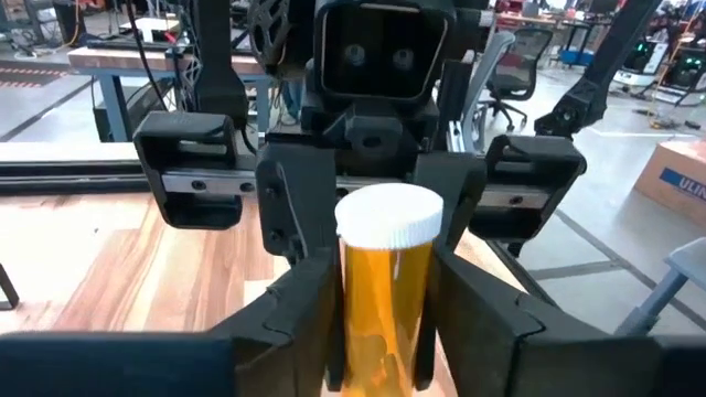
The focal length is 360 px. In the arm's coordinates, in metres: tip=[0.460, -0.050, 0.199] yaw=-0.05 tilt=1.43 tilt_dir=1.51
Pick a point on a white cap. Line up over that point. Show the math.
White cap: at (388, 214)
Going straight down, the gripper lands at: (388, 263)
Error right in the image ≈ -0.004 m
Error up in the image ≈ -0.008 m (measured in the arm's xy plane; from this camera angle, the point appears above the landing spot)
Image right, in the arm's axes = (cos(yaw), sin(yaw)) = (cos(-0.05), sin(-0.05)) = (0.999, -0.050)
Image up, in the arm's axes = (-sin(yaw), cos(yaw)) = (0.050, 0.999)
Move = error right × image right + error up × image up = -0.004 × (0.999, -0.050) + (-0.008) × (0.050, 0.999) = (-0.004, -0.008) m
New position = tip + move = (0.460, -0.050) + (-0.004, -0.008) = (0.456, -0.058) m
Distance to move = √((-0.004)² + (-0.008)²) = 0.009 m
Lined up before the move (within 0.02 m)? 0.009 < 0.02, so yes
